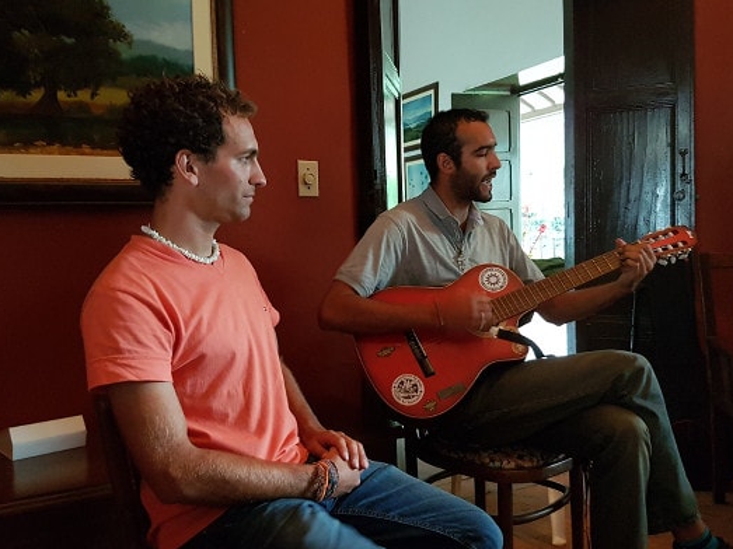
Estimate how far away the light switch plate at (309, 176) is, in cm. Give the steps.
Edges: (307, 160), (308, 197)
Real size ≈ 11.2 cm
Apparent size = √((308 − 307)² + (197 − 160)²) = 37 px
Focal length ≈ 670 px
Depth = focal length × real size ÷ apparent size = 670 × 11.2 ÷ 37 = 202.8 cm
